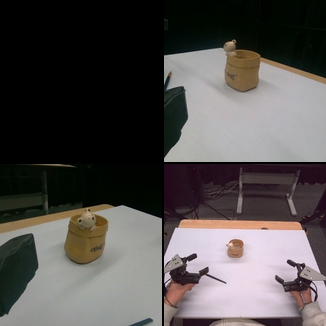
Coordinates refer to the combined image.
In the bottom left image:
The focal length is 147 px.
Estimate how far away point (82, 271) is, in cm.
27.2
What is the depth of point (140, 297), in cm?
23.6
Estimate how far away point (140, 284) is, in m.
0.263
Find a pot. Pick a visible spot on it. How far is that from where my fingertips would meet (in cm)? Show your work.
Where the fingertips would meet: pixel (110, 247), depth ≈ 11.2 cm
Pot: pixel (86, 243), depth ≈ 26.5 cm
Forward = object depth - fingertip depth = 26.5 - 11.2 = 15.3 cm
Right of the fingertips ≈ -3.0 cm
Down from the fingertips ≈ -0.5 cm
Distance = √(forward² + right² + down²) = √(15.3² + (-3.0)² + (-0.5)²) = 15.6 cm
